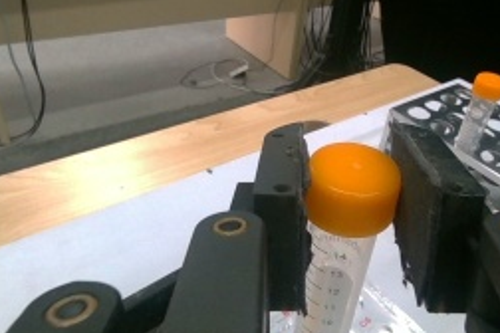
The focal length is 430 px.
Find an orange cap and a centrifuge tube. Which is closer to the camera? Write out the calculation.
Orange cap: pixel (354, 189), depth ≈ 9.2 cm
Centrifuge tube: pixel (489, 84), depth ≈ 28.6 cm
Compare the depths: 9.2 < 28.6
Closer: orange cap
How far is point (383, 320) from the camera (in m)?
0.195
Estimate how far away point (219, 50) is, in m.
2.237
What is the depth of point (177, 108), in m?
1.735
